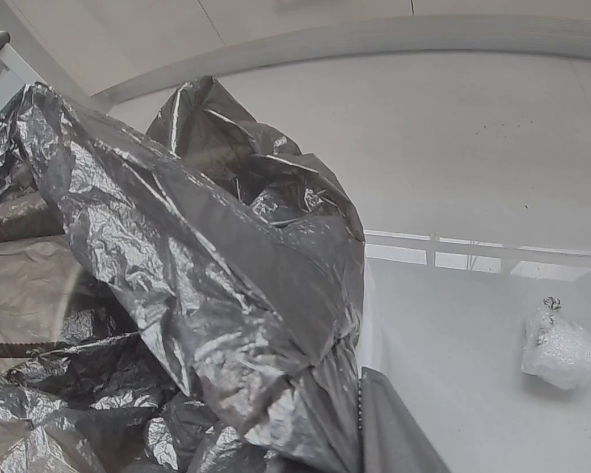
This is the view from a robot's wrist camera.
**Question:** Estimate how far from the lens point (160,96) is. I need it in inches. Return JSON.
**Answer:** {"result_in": 36.8}

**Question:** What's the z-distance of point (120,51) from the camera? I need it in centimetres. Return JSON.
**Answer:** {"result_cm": 75.1}

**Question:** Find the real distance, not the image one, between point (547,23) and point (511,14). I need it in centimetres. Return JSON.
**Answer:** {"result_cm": 9.0}

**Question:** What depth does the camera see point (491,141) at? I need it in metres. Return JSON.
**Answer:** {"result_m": 0.374}

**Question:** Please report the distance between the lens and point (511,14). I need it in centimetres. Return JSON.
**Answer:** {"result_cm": 33.7}

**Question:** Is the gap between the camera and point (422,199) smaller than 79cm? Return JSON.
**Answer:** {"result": true}

